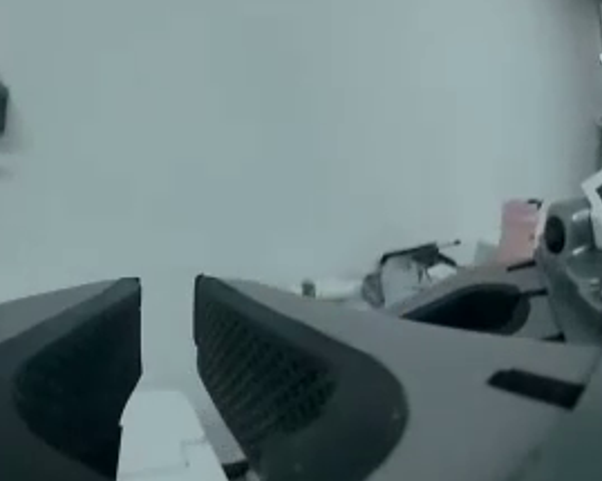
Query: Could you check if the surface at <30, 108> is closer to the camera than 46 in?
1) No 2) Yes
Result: 2
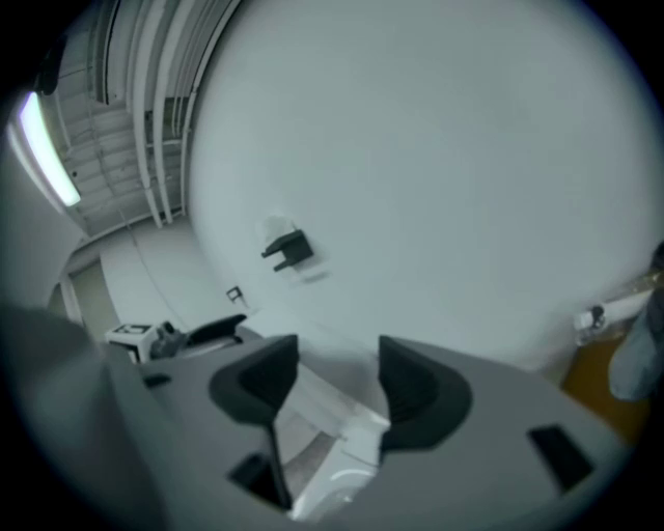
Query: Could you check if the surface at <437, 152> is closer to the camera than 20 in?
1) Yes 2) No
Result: 1
